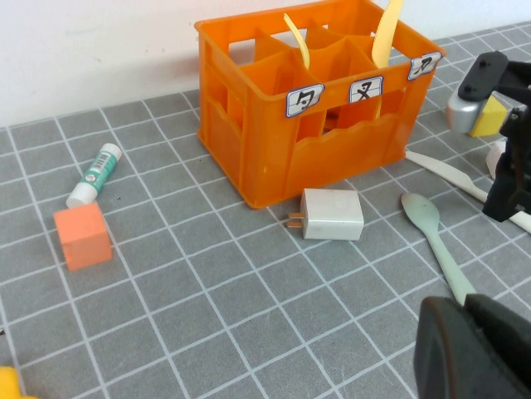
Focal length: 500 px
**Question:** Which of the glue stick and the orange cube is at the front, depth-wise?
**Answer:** Should be the orange cube.

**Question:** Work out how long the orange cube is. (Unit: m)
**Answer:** That's around 0.051 m.

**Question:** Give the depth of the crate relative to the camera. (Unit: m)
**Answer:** Roughly 0.443 m from the viewpoint.

